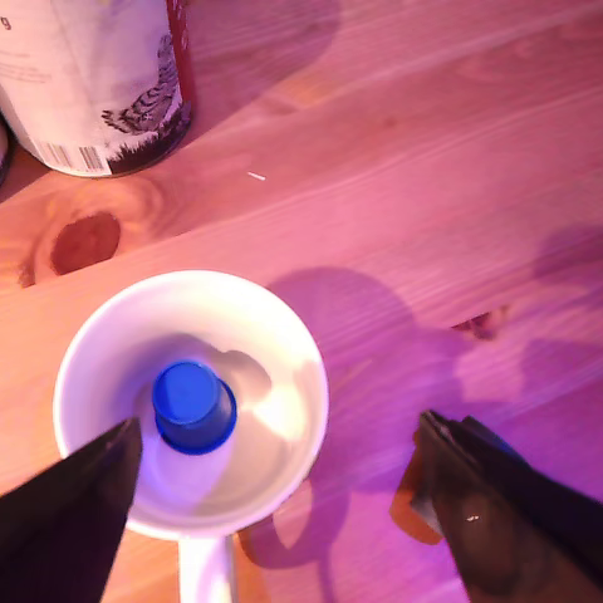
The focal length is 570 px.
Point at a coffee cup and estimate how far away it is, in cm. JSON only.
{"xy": [282, 339], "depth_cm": 18.5}
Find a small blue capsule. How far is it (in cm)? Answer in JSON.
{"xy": [191, 407], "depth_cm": 20.0}
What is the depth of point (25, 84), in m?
0.226
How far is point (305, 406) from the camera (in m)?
0.175
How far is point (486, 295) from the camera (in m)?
0.268
